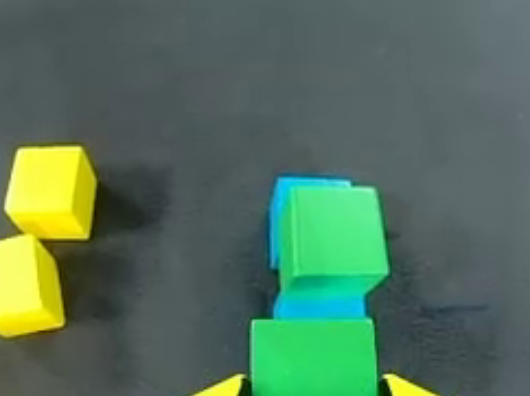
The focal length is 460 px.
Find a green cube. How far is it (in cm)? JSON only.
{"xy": [314, 373], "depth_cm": 10.3}
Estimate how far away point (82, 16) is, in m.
0.23
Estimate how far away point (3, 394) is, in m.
0.14
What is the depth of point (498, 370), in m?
0.20
